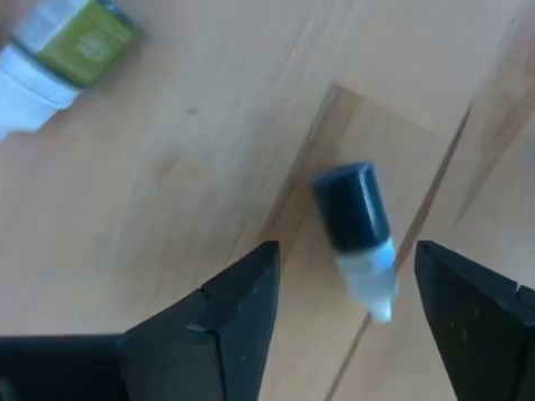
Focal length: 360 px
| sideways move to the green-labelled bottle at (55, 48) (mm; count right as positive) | -74 |
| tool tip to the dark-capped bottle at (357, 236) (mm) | 11 |
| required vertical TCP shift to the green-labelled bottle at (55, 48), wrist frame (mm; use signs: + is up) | 59 |
